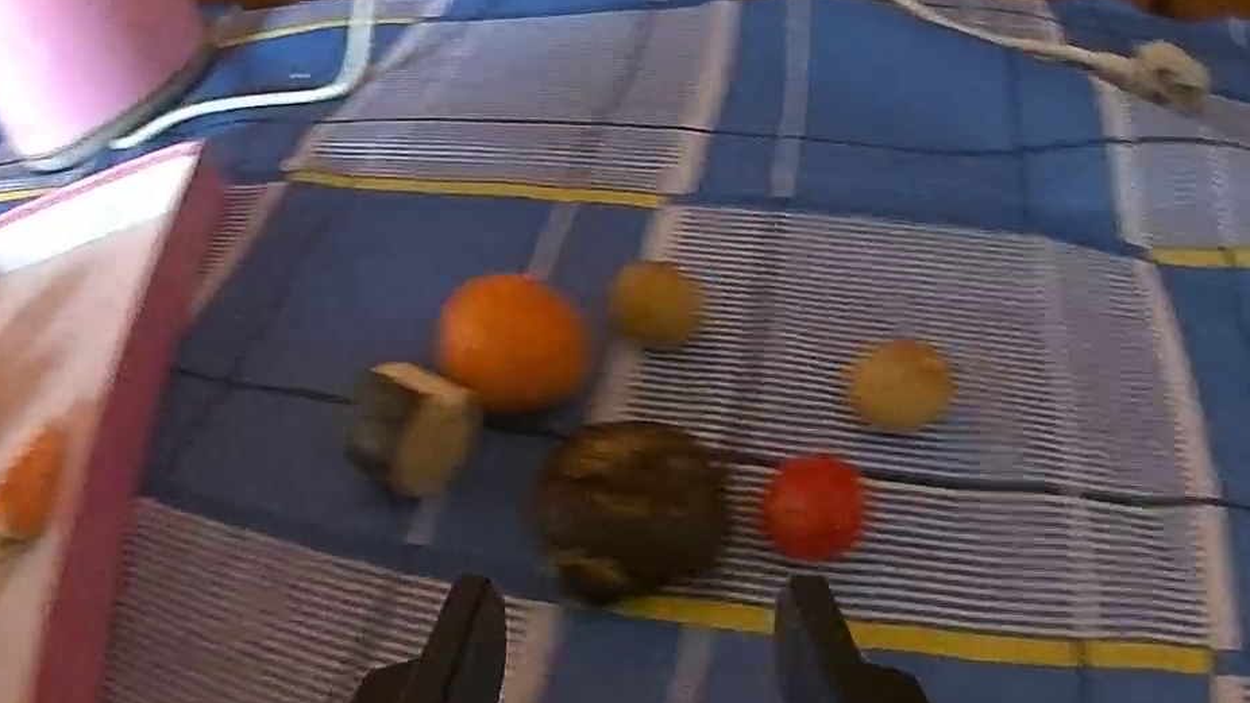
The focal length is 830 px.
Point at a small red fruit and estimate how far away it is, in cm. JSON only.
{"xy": [816, 508], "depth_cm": 18.6}
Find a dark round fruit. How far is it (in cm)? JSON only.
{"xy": [633, 508], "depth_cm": 18.7}
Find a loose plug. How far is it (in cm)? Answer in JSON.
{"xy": [1171, 69], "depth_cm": 29.9}
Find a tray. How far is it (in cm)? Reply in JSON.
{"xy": [118, 460], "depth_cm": 21.7}
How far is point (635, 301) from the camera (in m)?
0.243
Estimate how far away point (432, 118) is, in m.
0.357
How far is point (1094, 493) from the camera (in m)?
0.199
